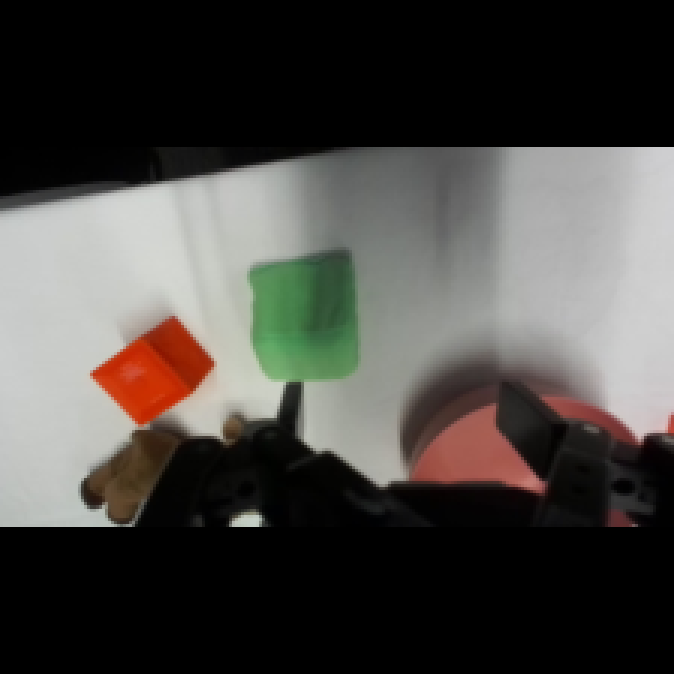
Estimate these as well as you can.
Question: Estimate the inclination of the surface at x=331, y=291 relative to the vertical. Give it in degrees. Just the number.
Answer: 54

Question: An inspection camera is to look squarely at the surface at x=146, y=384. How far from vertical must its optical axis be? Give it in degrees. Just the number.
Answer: 3

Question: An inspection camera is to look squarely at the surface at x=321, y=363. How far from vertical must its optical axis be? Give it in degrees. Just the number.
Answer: 33

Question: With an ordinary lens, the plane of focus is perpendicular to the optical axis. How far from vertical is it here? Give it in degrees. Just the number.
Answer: 70

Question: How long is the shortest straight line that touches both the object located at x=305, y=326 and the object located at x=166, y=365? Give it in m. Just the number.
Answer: 0.052

